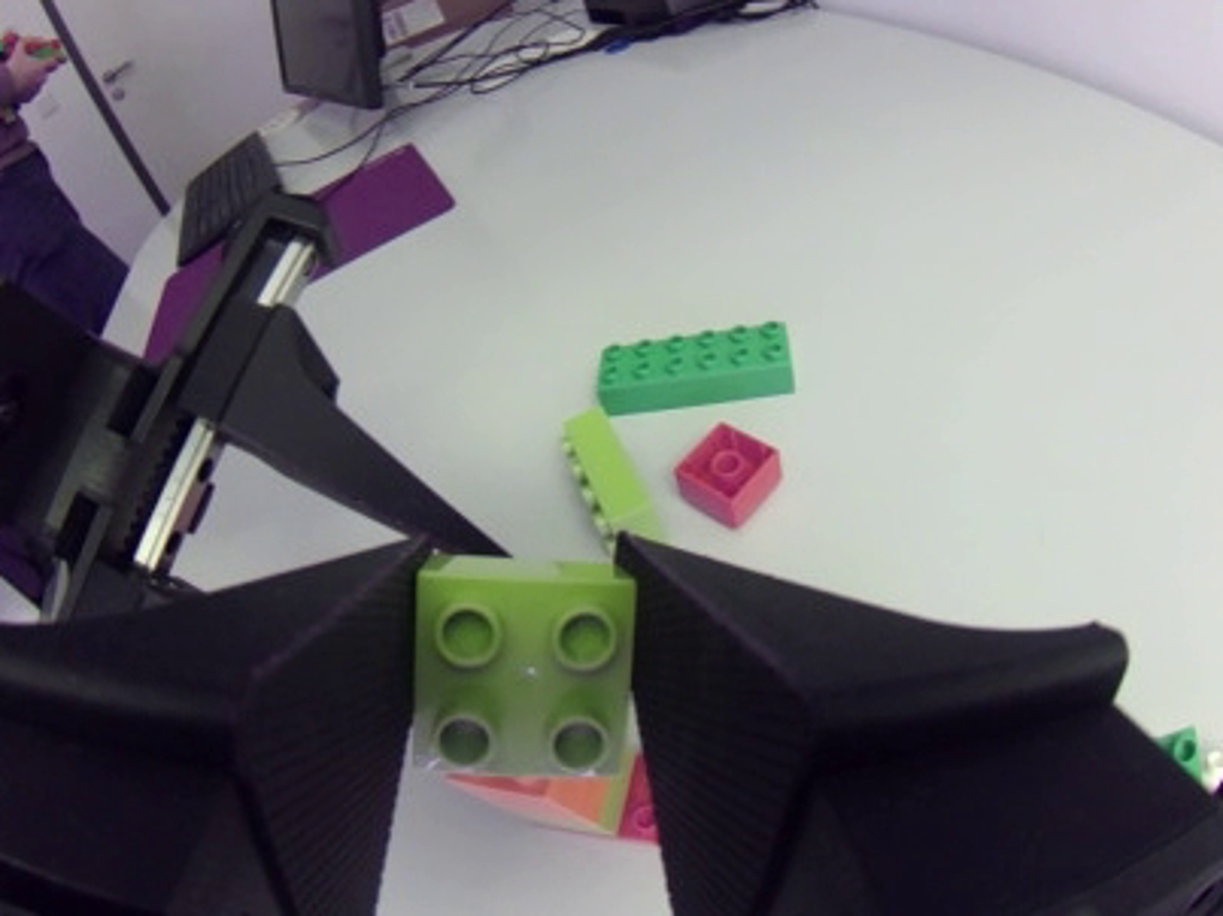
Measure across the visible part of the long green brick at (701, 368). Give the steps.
True span ≈ 9.3 cm
Edges: (597, 382), (789, 357)
Span in pixels = √((789 - 597)² + (382 - 357)²) = 194 px
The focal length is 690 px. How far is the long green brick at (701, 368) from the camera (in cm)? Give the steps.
Depth = focal length × true span / span in pixels = 690 × 9.3 / 194 = 33.1 cm
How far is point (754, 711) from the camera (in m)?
0.051
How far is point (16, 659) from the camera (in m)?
0.037
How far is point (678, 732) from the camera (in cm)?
7.3
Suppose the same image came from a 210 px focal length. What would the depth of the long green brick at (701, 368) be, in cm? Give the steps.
Depth = focal length × true span / span in pixels = 210 × 9.3 / 194 = 10.1 cm
